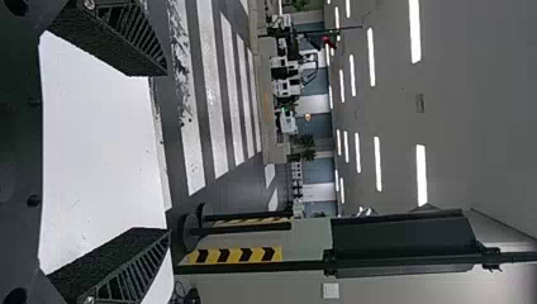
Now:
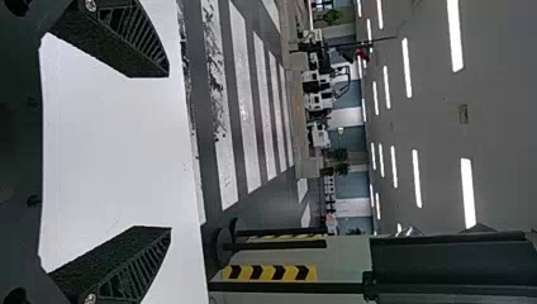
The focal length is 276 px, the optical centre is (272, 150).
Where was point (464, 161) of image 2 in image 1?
[419, 147]
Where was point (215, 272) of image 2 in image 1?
[182, 257]
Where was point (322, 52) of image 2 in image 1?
[290, 38]
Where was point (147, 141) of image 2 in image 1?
[109, 123]
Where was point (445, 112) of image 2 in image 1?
[404, 101]
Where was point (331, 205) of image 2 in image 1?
[298, 190]
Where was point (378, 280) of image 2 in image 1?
[337, 257]
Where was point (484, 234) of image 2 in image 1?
[429, 212]
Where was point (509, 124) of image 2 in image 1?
[458, 114]
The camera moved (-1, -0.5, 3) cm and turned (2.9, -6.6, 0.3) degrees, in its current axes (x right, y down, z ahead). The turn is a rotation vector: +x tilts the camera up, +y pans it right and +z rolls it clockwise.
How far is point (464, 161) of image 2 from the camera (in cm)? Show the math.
Match in image 1: (419, 147)
Lens distortion: small
With the camera's turn undone = (419, 147) rotated by (-2.9, 6.6, -0.3) degrees = (463, 160)
Disparity in x = 463 - 464 = -1 px, too small to triangulate
Estimated depth ≈ 357.7 cm
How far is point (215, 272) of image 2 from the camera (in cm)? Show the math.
Match in image 1: (182, 257)
Lens distortion: small
With the camera's turn undone = (182, 257) rotated by (-2.9, 6.6, -0.3) degrees = (215, 270)
Disparity in y = 270 - 272 = -2 px, too small to triangulate
Estimated depth ≈ 219.2 cm
